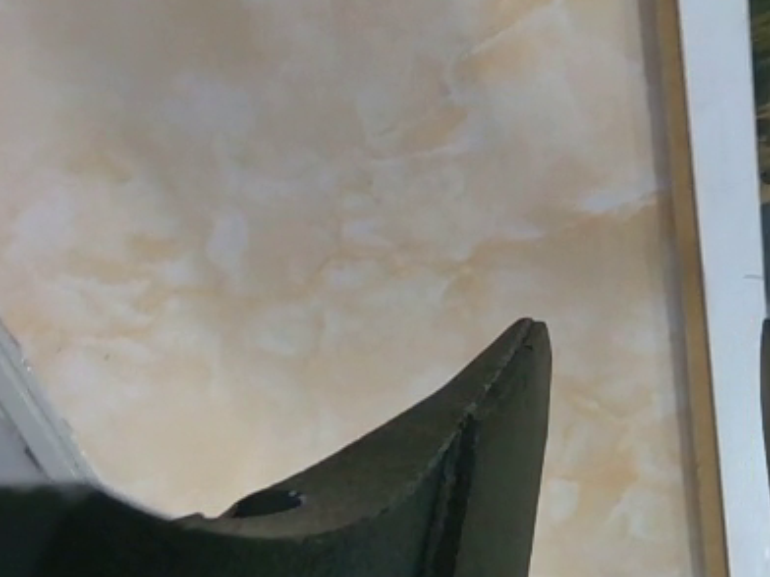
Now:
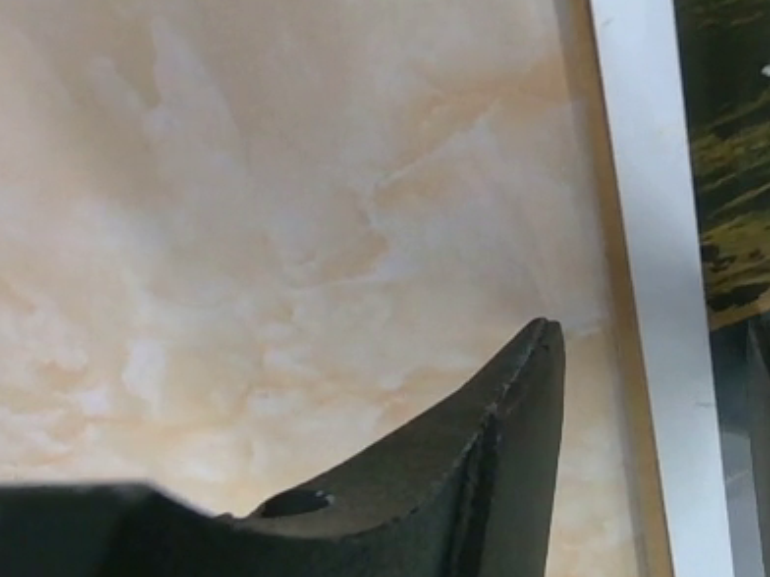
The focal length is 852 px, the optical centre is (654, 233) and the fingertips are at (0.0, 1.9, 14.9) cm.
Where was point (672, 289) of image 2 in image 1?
[728, 163]
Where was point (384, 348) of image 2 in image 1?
[455, 219]
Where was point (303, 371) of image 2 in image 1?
[378, 243]
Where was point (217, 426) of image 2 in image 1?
[292, 299]
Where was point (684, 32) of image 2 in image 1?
out of view
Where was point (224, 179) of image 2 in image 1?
[317, 51]
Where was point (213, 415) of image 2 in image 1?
[289, 286]
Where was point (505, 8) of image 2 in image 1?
out of view
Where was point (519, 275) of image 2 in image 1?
[586, 148]
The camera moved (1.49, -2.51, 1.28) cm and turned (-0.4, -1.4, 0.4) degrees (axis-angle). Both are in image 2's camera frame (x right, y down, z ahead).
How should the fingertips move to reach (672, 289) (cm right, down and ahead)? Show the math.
In image 1: (728, 163)
Lens distortion: small
Without the rotation = (728, 163) rotated by (0.4, 1.4, -0.4) degrees = (749, 156)
Disparity in y = 156 − 289 = -133 px
Pixels from centre = 156 − 233 = -77 px
Depth = (focal length × move down − pixels from centre × move ahead) ÷ disparity = (852 × (-2.51) − (-77) × 1.28) ÷ (-133) = (-2138.52 − (-98.56)) ÷ (-133) = -2039.96 ÷ (-133) = 15.3 cm
Right of the camera = (x − centre x) × depth ÷ focal length = (672 − 654) × 15.3 ÷ 852 = 0.3 cm
Down from the camera = (y − centre y) × depth ÷ focal length = (289 − 233) × 15.3 ÷ 852 = 1.0 cm
Offset = (right, down, depth) − fingertips = (0.3, 1.0, 15.3) − (0.0, 1.9, 14.9) = (0.3, -0.9, 0.4) cm
If I closed now, would that point be between the fingertips? maybe
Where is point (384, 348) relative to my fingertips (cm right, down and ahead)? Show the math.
In image 1: (455, 219)
Lens distortion: small
Without the rotation = (455, 219) rotated by (0.4, 1.4, -0.4) degrees = (477, 214)
Disparity in y = 214 − 348 = -134 px
Pixels from centre = 214 − 233 = -19 px
Depth = (focal length × move down − pixels from centre × move ahead) ÷ disparity = (852 × (-2.51) − (-19) × 1.28) ÷ (-134) = (-2138.52 − (-24.32)) ÷ (-134) = -2114.2 ÷ (-134) = 15.8 cm
Right of the camera = (x − centre x) × depth ÷ focal length = (384 − 654) × 15.8 ÷ 852 = -5.0 cm
Down from the camera = (y − centre y) × depth ÷ focal length = (348 − 233) × 15.8 ÷ 852 = 2.1 cm
Offset = (right, down, depth) − fingertips = (-5.0, 2.1, 15.8) − (0.0, 1.9, 14.9) = (-5.0, 0.2, 0.9) cm
If I closed now, would that point be between the fingertips? no
